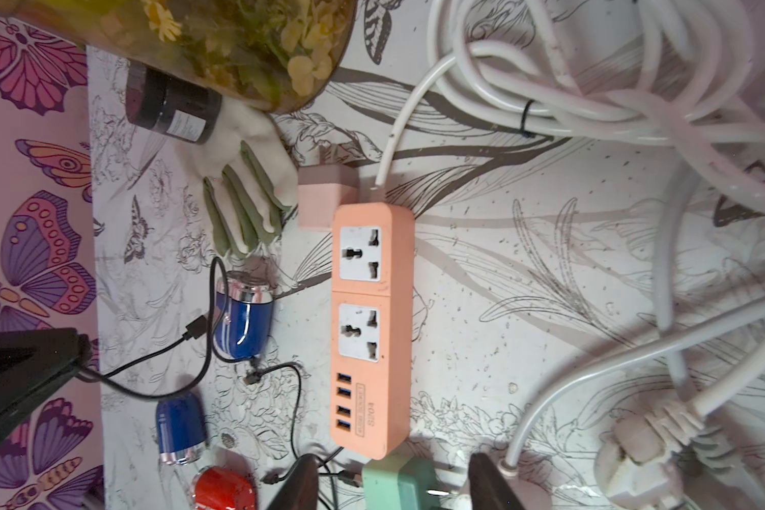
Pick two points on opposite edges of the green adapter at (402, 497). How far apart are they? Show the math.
Real size ≈ 4.6 cm
Edge pixels: (366, 503), (430, 494)
Size in the image = √((430 - 366)² + (503 - 494)²) = 65 px
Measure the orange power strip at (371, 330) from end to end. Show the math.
Real size ≈ 15.8 cm
Edge pixels: (371, 457), (373, 203)
Size in the image = √((373 - 371)² + (457 - 203)²) = 254 px
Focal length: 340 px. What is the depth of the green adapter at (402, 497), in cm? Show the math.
Distance from the camera = focal length · real size / size in the image = 340 · 4.6 / 65 = 24.1 cm
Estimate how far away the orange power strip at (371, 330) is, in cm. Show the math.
Distance from the camera = focal length · real size / size in the image = 340 · 15.8 / 254 = 21.1 cm
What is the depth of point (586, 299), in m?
0.188
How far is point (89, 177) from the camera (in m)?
0.597
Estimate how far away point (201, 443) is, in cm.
37.6
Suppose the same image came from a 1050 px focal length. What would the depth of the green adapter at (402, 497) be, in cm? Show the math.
Distance from the camera = focal length · real size / size in the image = 1050 · 4.6 / 65 = 74.3 cm
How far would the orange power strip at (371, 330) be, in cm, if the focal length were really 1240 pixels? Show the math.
Distance from the camera = focal length · real size / size in the image = 1240 · 15.8 / 254 = 77.1 cm
